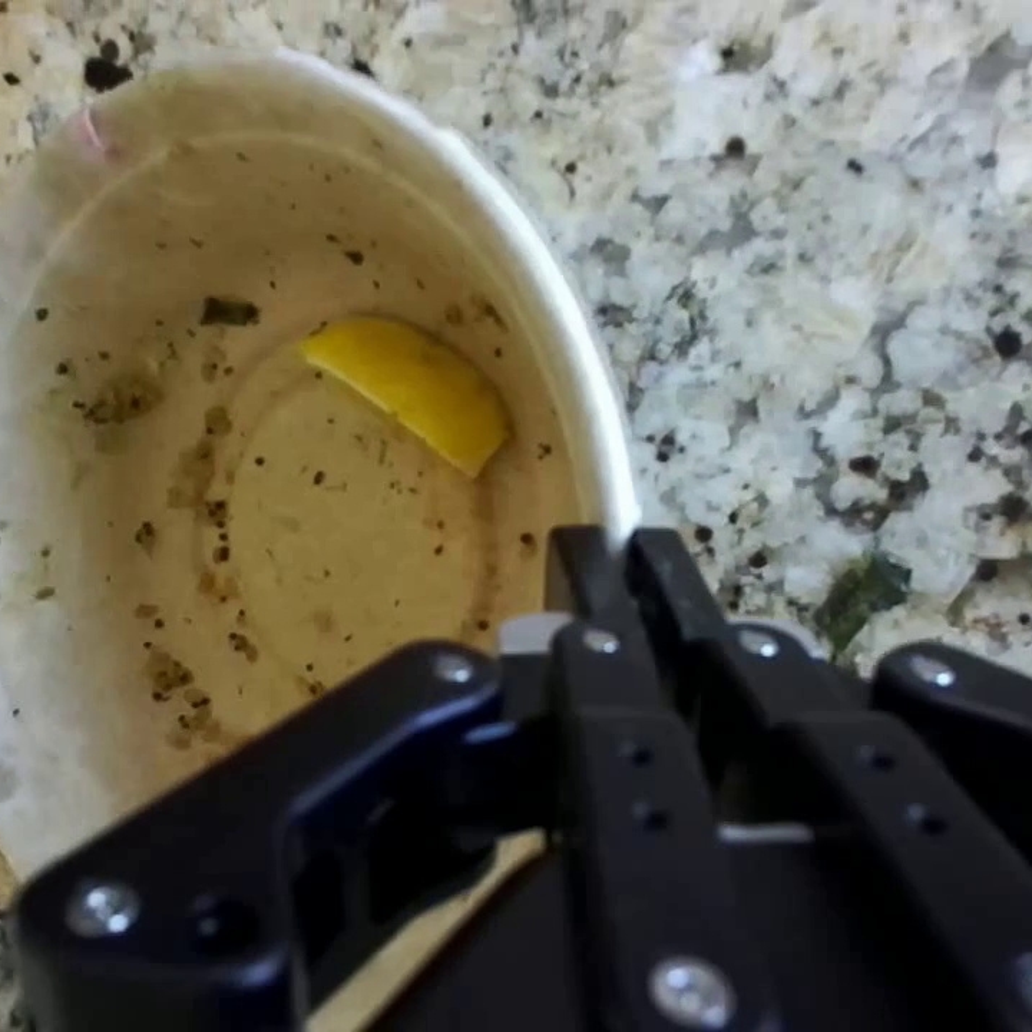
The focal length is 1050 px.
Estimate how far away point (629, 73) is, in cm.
25.3
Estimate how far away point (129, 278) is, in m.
0.248
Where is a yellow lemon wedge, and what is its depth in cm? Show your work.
Position in the image: (403, 370)
Opposite edges: (334, 323), (502, 442)
Size in the image = √((502 - 334)² + (442 - 323)²) = 206 px
Real size ≈ 5.1 cm
Depth = focal length × real size / size in the image = 1050 × 5.1 / 206 = 26.0 cm
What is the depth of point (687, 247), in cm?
25.5
